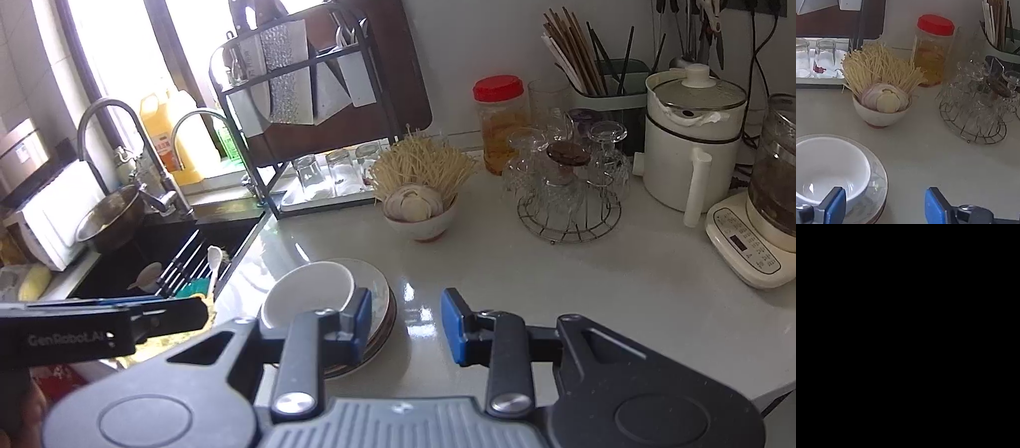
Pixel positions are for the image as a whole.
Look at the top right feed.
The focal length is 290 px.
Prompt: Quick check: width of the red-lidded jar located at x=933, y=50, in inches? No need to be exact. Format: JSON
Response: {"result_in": 4}

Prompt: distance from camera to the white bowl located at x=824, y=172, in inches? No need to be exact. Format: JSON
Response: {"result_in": 17}

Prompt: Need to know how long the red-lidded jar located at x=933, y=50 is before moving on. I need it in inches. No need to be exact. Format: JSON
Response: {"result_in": 7}

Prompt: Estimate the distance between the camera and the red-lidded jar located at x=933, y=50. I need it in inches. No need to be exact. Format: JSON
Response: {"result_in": 27}

